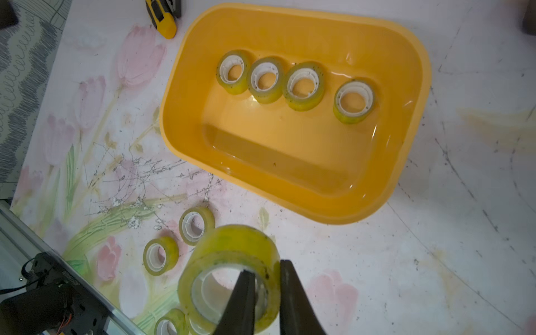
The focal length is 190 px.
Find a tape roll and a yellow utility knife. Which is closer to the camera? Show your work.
Tape roll: at (200, 213), depth ≈ 24.5 cm
Yellow utility knife: at (160, 15), depth ≈ 29.6 cm
Compare the depths: 24.5 < 29.6
Closer to the camera: tape roll
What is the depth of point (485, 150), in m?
0.177
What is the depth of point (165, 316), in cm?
25.0
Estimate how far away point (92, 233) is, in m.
0.326
